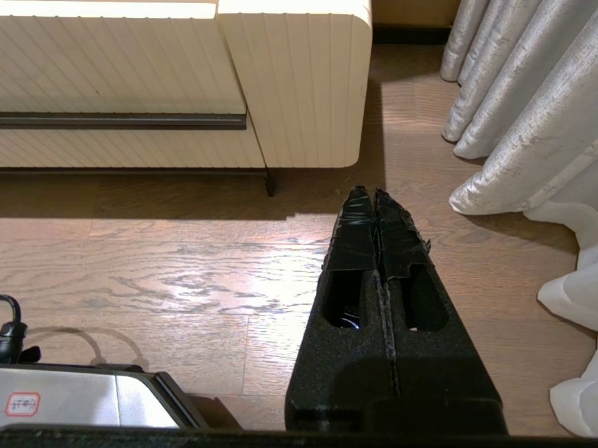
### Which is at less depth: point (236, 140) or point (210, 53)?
Point (210, 53) is closer.

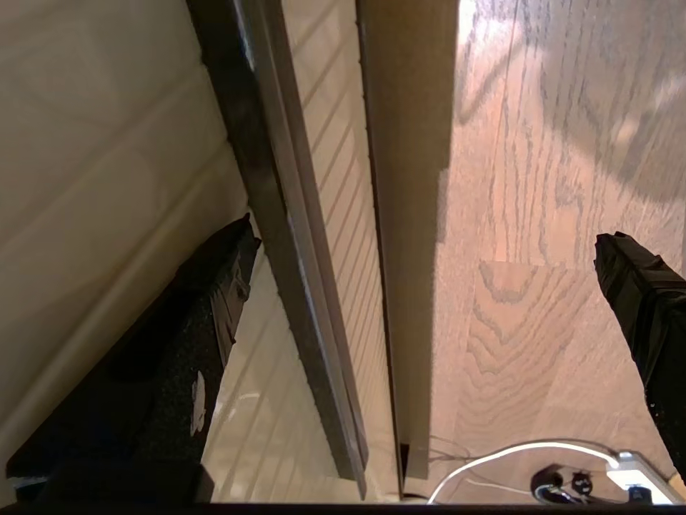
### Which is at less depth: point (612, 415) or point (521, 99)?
Point (521, 99) is closer.

